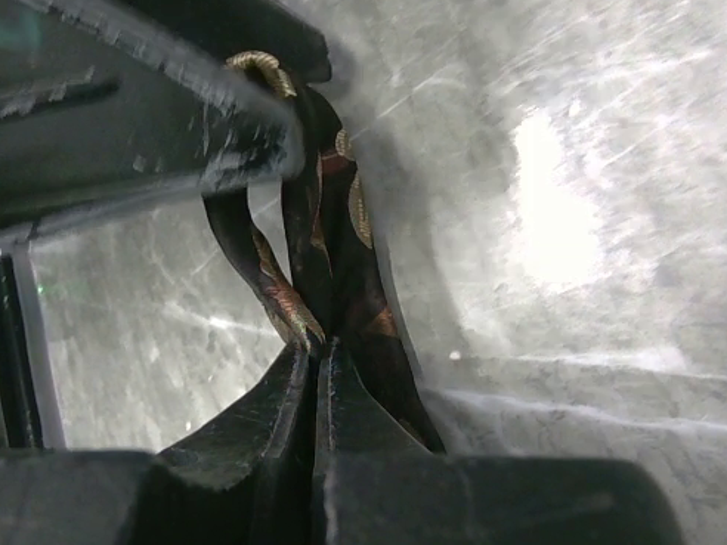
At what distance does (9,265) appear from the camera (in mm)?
332

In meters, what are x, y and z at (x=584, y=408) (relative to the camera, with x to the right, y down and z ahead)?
(0.049, 0.030, 0.130)

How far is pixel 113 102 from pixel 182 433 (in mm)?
162

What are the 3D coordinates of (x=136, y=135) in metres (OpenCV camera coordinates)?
(-0.041, -0.025, 0.103)

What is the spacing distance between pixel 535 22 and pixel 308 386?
0.309ft

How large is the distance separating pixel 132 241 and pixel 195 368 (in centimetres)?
6.5

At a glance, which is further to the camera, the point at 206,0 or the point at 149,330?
the point at 149,330

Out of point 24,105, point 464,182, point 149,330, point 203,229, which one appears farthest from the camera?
point 149,330

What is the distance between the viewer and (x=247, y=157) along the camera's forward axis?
107 mm

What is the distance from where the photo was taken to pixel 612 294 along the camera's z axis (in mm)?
125

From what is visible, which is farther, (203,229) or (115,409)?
(115,409)

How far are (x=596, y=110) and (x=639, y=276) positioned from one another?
0.036 m

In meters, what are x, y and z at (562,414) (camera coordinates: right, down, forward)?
(0.045, 0.032, 0.133)

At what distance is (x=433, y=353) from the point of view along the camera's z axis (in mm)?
153

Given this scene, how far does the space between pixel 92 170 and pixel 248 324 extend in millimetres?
100

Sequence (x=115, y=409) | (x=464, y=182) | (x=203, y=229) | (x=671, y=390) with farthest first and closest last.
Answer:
(x=115, y=409), (x=203, y=229), (x=464, y=182), (x=671, y=390)

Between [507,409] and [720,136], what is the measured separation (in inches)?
2.88

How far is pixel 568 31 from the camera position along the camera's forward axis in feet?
0.417

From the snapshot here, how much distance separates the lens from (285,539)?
7.7 centimetres

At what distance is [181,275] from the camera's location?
222mm

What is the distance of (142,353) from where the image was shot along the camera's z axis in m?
0.244

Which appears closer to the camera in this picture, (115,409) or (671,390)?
(671,390)

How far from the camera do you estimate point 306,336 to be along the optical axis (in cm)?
13.2
